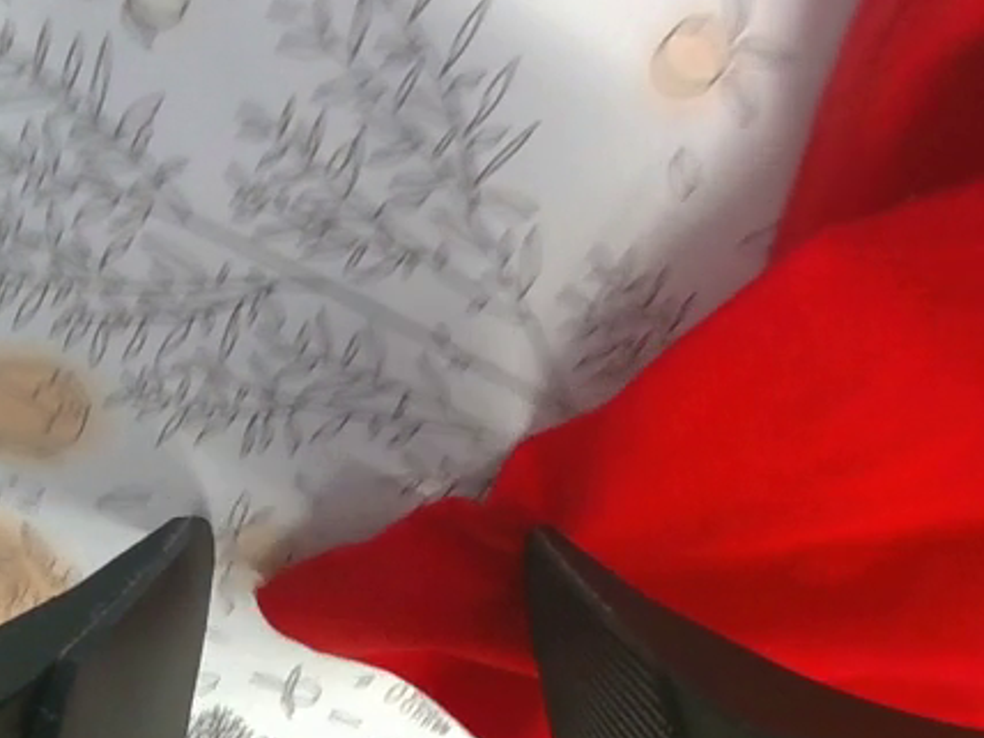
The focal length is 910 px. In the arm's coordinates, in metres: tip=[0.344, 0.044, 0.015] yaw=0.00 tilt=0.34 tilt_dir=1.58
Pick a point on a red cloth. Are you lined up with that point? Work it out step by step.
Red cloth: at (863, 474)
Spot straight below the gripper: (359, 540)
Offset right in the image ≈ 0.075 m
Offset up in the image ≈ 0.018 m
Image right, in the arm's axes = (cos(yaw), sin(yaw)) = (cos(0.00), sin(0.00)) = (1.000, 0.000)
Image up, in the arm's axes = (-sin(yaw), cos(yaw)) = (0.000, 1.000)
Move = offset right × image right + offset up × image up = 0.075 × (1.000, 0.000) + 0.018 × (0.000, 1.000) = (0.075, 0.018) m
Target = tip + move = (0.344, 0.044) + (0.075, 0.018) = (0.419, 0.062) m
Distance to move = √(0.075² + 0.018²) = 0.077 m
Lined up (within 0.02 m)? 0.077 ≥ 0.02, so no
